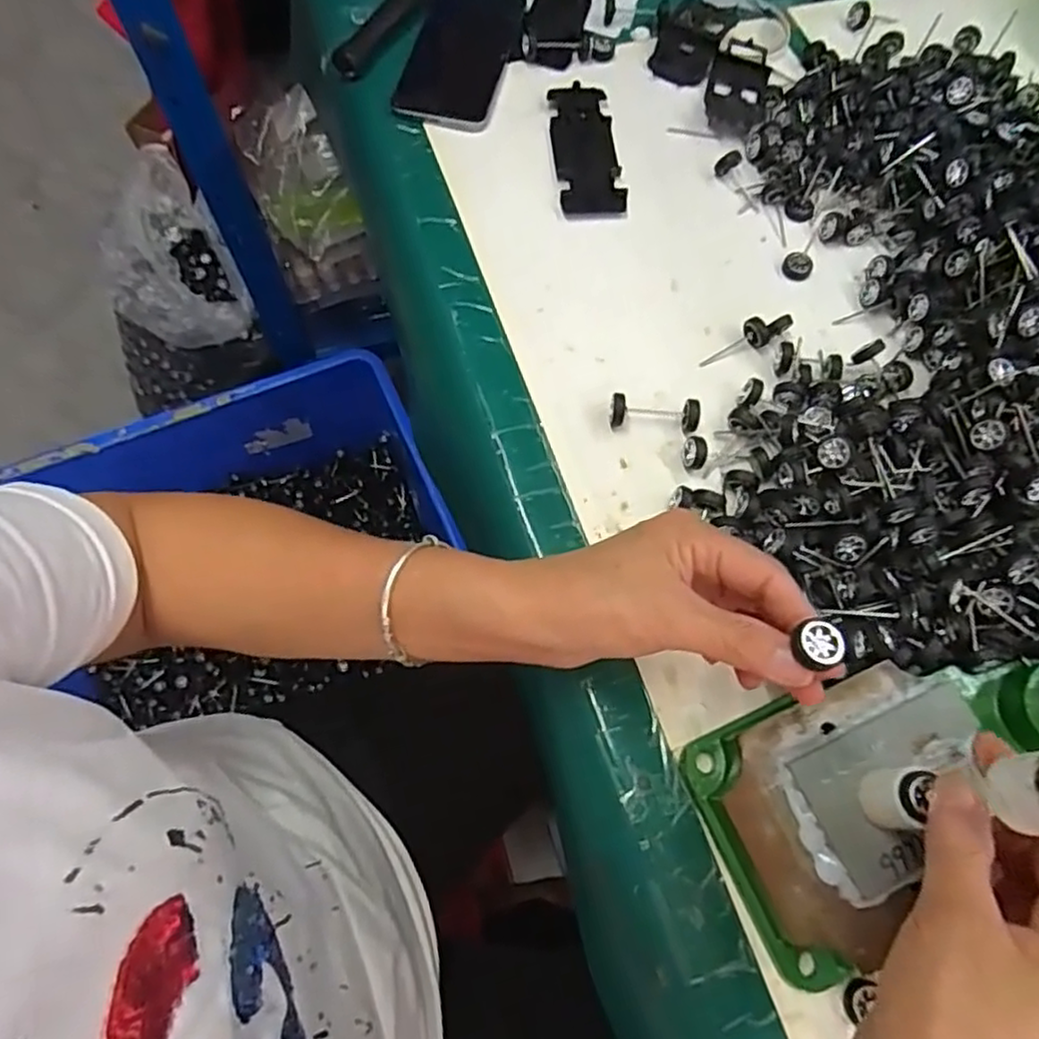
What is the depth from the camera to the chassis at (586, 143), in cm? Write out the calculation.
Edge pixels: (574, 82), (597, 218)
Real size parallel to the image plane ~ 10.3 cm
Apparent size = sqrt((597 - 574)**2 + (218 - 82)**2) = 138 px
Focal length ~ 690 px
Depth = focal length * real size / apparent size = 690 * 10.3 / 138 = 51.5 cm
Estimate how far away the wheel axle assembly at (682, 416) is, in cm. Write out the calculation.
Edge pixels: (609, 411), (700, 416)
Real size parallel to the image plane ~ 5.6 cm
Apparent size = sqrt((700 - 609)**2 + (416 - 411)**2) = 91 px
Depth = focal length * real size / apparent size = 690 * 5.6 / 91 = 42.5 cm
